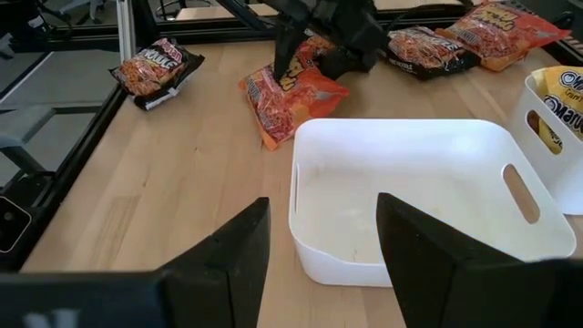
Q: How far ahead, along the approach direction, is the white tray at (434, 160) from the gripper fingers? (Unit: centimeters)
A: roughly 20.4 centimeters
Q: Is the red-orange crinkly plastic noodle packet at (296, 101) inside 20 centimeters of the manipulator's finger tips?
A: nope
Q: How far do the fingertips need to slide left or right to match up with the white tray at (434, 160)? (Unit: centimeters)
A: right 14.5 centimeters
